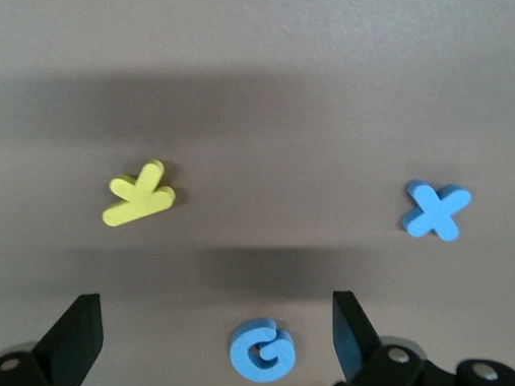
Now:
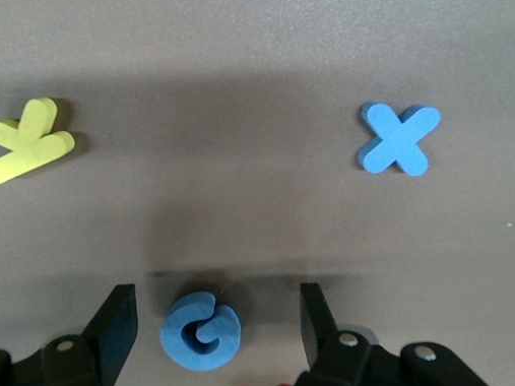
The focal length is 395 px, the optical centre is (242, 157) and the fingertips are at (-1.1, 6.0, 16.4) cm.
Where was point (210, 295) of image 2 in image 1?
[272, 321]
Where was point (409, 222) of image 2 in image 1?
[440, 275]
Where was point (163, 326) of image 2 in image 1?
[233, 345]
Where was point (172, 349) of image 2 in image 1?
[238, 364]
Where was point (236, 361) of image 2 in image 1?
[290, 375]
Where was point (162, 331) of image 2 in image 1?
[232, 349]
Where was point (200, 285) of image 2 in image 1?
[264, 313]
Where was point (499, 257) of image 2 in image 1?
[509, 305]
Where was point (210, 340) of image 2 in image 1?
[271, 358]
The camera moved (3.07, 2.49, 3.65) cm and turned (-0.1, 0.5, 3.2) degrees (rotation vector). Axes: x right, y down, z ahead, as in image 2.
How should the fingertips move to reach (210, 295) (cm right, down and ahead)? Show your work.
Same point in image 1: (272, 321)
Lens distortion: small
Corrected for the turn = (272, 321) rotated by (0.1, -0.5, -3.2) degrees = (278, 318)
Parallax in x = 278 - 210 = 68 px
Pixels from centre = 278 - 242 = 36 px
Depth = (focal length * move right - pixels from centre * move ahead) / parallax = (395 * 3.07 - 36 * 3.65) / 68 = (1212.65 - 131.4) / 68 = 1081.25 / 68 = 15.9 cm
Right of the camera = (x - centre x) * depth / focal length = (210 - 242) * 15.9 / 395 = -1.3 cm
Down from the camera = (y - centre y) * depth / focal length = (295 - 157) * 15.9 / 395 = 5.6 cm
Offset = (right, down, depth) - fingertips = (-1.3, 5.6, 15.9) - (-1.1, 6.0, 16.4) = (-0.2, -0.4, -0.5) cm
Between the fingers? yes
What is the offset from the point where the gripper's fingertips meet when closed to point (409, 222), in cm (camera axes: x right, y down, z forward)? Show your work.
Same point in image 1: (440, 275)
Lens distortion: small
Corrected for the turn = (440, 275) rotated by (0.1, -0.5, -3.2) degrees = (442, 263)
Parallax in y = 263 - 222 = 41 px
Pixels from centre = 263 - 157 = 106 px
Depth = (focal length * move down - pixels from centre * move ahead) / parallax = (395 * 2.49 - 106 * 3.65) / 41 = (983.55 - 386.9) / 41 = 596.65 / 41 = 14.6 cm
Right of the camera = (x - centre x) * depth / focal length = (409 - 242) * 14.6 / 395 = 6.2 cm
Down from the camera = (y - centre y) * depth / focal length = (222 - 157) * 14.6 / 395 = 2.4 cm
Offset = (right, down, depth) - fingertips = (6.2, 2.4, 14.6) - (-1.1, 6.0, 16.4) = (7.3, -3.6, -1.8) cm
Between the fingers? no
